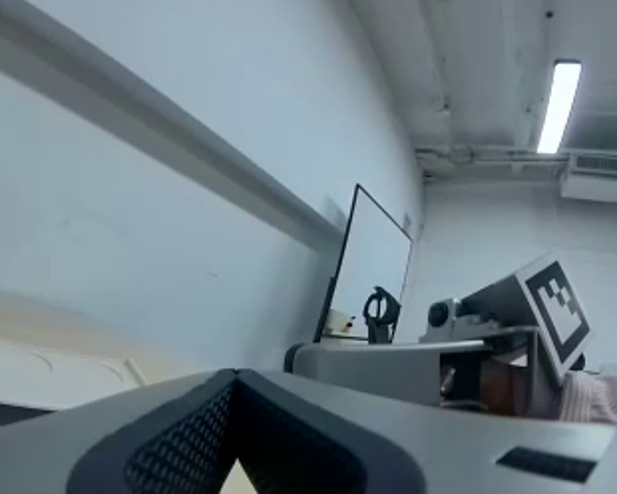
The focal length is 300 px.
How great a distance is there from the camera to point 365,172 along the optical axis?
2140 millimetres

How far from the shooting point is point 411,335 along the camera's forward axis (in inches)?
138.69

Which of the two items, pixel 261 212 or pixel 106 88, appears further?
pixel 261 212

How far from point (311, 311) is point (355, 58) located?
174.9 centimetres

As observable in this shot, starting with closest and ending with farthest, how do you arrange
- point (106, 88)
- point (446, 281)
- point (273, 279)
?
1. point (106, 88)
2. point (273, 279)
3. point (446, 281)

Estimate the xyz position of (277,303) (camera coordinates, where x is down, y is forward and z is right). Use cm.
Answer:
(31.7, 166.4, -16.5)

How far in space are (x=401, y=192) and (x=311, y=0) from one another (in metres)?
2.01

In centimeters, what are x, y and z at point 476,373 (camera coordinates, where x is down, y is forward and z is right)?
(7.0, 16.0, 9.5)

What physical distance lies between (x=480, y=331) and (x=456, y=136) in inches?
145.48

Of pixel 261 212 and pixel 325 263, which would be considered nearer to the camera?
pixel 261 212

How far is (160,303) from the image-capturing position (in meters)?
1.02

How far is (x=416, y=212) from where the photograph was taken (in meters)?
3.65

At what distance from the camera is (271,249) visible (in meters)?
1.55

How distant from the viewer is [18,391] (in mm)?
204

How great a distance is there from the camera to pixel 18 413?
197 mm

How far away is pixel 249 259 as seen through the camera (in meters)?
1.42

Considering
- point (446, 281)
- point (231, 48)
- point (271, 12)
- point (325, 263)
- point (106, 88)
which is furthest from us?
point (446, 281)

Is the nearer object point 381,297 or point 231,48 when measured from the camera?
point 231,48

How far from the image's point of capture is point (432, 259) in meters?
3.71

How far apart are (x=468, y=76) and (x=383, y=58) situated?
865 millimetres

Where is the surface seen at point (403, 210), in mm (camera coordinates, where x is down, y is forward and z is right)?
(-365, 3092, 973)

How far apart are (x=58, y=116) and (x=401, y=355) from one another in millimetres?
968

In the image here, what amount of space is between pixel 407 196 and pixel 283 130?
223.5 centimetres
